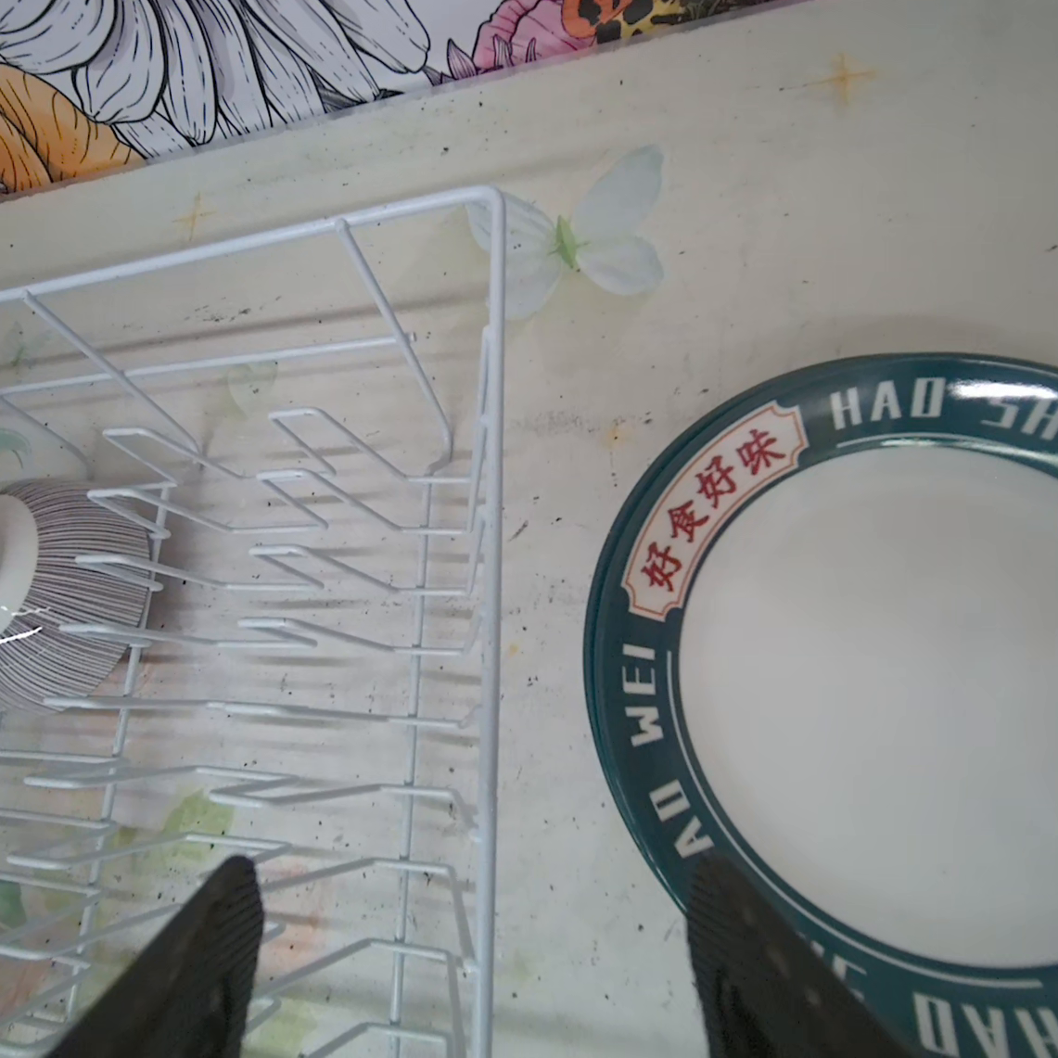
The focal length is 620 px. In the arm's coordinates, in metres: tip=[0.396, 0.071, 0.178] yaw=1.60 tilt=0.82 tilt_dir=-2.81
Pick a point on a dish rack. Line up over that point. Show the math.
Dish rack: at (297, 707)
Where the gripper would land: (596, 798)
Error right in the image ≈ -0.137 m
Error up in the image ≈ 0.036 m
Image right, in the arm's axes = (cos(yaw), sin(yaw)) = (cos(1.60), sin(1.60)) = (-0.029, 1.000)
Image up, in the arm's axes = (-sin(yaw), cos(yaw)) = (-1.000, -0.029)
Move = error right · image right + error up · image up = -0.137 · (-0.029, 1.000) + 0.036 · (-1.000, -0.029) = (-0.032, -0.138) m
New position = tip + move = (0.396, 0.071) + (-0.032, -0.138) = (0.364, -0.067) m
Length of the move = √((-0.032)² + (-0.138)²) = 0.142 m
Lined up before the move (within 0.02 m)? 0.142 ≥ 0.02, so no
